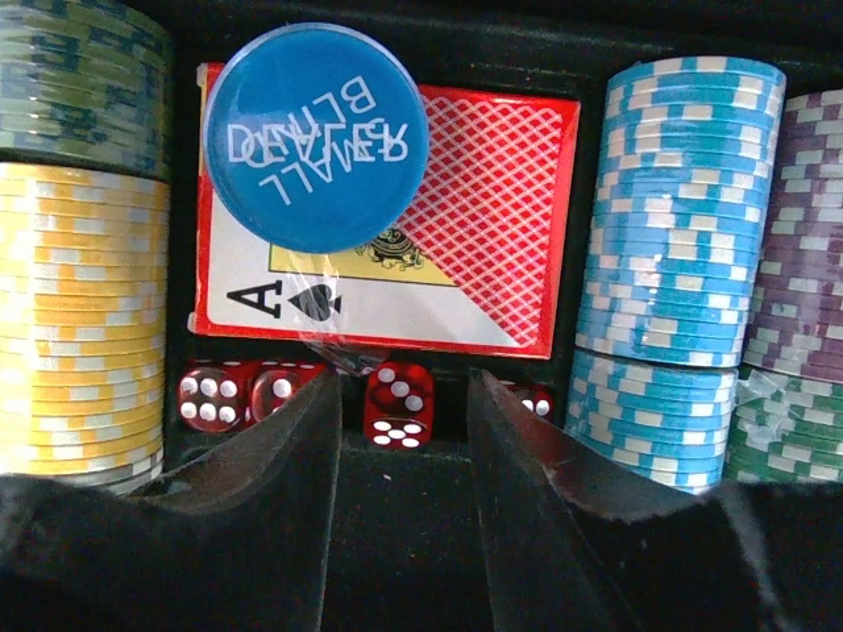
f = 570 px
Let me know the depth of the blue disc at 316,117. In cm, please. 12.6 centimeters
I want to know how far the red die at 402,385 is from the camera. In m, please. 0.147 meters
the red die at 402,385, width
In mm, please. 18 millimeters
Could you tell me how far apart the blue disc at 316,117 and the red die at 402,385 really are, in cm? 6.8 centimeters
